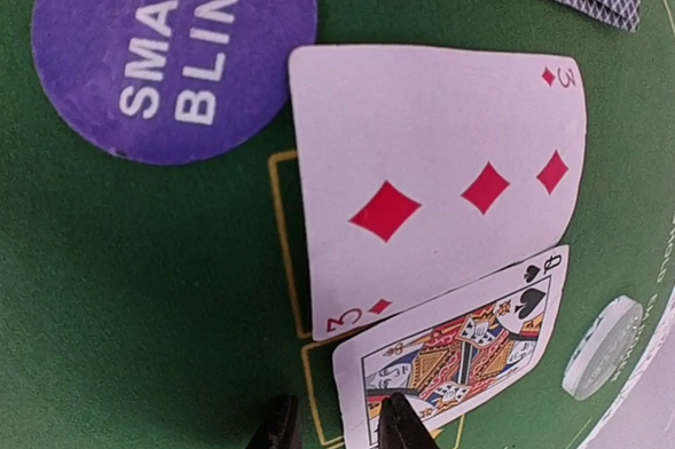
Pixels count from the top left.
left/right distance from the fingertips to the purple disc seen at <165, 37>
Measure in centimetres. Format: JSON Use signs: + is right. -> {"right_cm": -2.7}
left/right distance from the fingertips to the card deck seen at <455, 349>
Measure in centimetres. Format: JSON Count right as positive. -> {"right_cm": 3.4}
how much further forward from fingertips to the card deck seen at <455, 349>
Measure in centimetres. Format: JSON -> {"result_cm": 1.6}
